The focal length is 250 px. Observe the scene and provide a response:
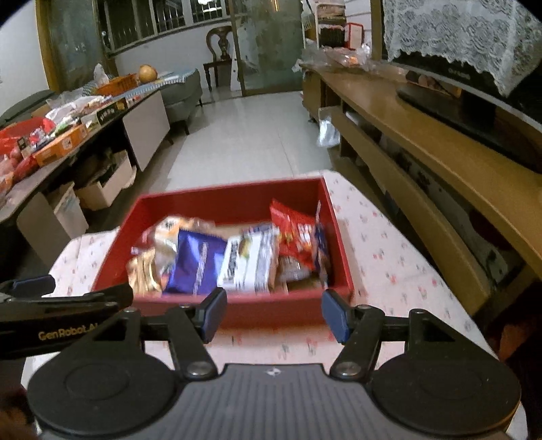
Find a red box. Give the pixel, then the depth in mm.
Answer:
[237, 200], 366 mm

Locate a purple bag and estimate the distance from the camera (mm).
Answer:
(198, 265), 280 mm

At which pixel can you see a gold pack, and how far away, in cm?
(144,271), 28.3 cm

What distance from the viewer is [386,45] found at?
0.581 m

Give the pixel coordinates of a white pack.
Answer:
(249, 264)

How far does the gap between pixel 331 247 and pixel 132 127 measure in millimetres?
1039

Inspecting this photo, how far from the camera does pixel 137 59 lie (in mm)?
2645

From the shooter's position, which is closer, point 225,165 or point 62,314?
point 62,314

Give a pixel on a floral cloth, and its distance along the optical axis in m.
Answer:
[390,270], 0.308 m

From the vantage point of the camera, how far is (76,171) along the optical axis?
686 millimetres

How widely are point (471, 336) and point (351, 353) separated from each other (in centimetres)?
28.3

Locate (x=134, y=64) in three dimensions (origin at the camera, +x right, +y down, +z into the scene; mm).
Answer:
(-2065, -2545, 2683)

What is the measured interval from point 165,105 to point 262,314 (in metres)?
1.582

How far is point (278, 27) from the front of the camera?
1925 millimetres

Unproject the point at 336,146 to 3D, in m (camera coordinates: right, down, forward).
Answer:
(0.239, -0.338, 0.896)

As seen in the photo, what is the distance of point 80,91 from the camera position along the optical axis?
1285 millimetres

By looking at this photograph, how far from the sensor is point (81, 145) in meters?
0.555

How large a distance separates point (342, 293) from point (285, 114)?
5.700 ft

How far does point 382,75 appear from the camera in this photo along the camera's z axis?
0.752m

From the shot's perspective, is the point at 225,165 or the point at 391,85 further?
the point at 225,165

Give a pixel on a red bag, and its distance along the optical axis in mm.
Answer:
(293, 233), 303 mm

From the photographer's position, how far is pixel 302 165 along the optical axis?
3.610ft

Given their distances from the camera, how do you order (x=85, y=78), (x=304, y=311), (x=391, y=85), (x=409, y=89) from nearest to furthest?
(x=304, y=311), (x=409, y=89), (x=391, y=85), (x=85, y=78)
